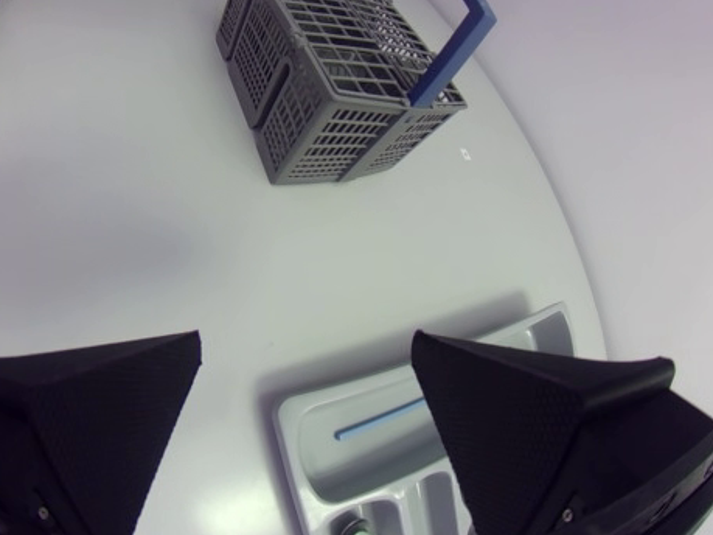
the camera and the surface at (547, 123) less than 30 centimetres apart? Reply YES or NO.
NO
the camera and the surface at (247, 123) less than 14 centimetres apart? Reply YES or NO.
NO
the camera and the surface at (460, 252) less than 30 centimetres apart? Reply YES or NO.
NO
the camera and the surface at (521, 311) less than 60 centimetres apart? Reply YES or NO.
YES
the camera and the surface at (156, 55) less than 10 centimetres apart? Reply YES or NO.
NO
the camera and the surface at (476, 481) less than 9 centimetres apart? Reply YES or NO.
YES
